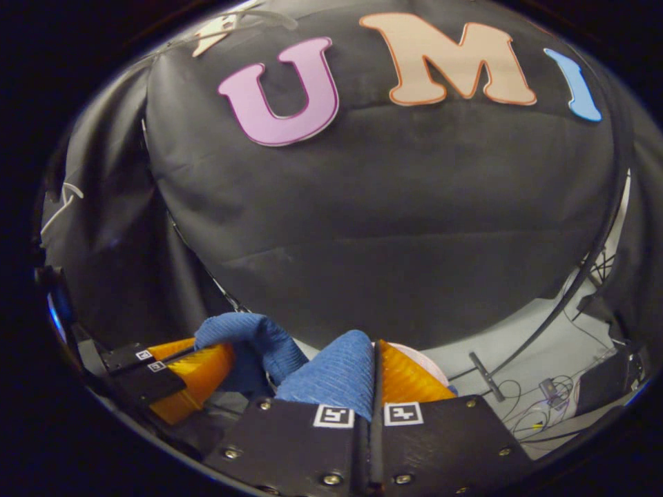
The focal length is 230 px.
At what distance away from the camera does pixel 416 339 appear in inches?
31.37

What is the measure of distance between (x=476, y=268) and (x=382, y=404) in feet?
1.938

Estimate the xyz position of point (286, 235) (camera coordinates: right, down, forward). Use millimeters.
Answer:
(-118, -39, 565)

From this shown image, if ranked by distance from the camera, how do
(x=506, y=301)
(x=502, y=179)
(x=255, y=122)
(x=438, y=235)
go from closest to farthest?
(x=502, y=179)
(x=255, y=122)
(x=438, y=235)
(x=506, y=301)

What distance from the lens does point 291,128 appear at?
1.330 ft

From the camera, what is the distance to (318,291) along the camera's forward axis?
67.6cm

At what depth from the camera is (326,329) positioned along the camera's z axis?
81.4 cm

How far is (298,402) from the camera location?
0.069 m

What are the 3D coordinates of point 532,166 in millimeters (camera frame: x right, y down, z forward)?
(433, -220, 306)

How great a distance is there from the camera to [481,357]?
2.355ft

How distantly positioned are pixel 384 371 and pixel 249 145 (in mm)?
536

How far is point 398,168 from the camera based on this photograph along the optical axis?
1.358 ft

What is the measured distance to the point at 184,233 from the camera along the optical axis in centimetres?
59.1

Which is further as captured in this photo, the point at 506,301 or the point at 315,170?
the point at 506,301

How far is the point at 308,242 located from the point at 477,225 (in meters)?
0.425

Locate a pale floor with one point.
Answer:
(527, 357)

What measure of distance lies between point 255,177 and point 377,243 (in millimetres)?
349

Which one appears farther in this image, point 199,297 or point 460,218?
point 199,297
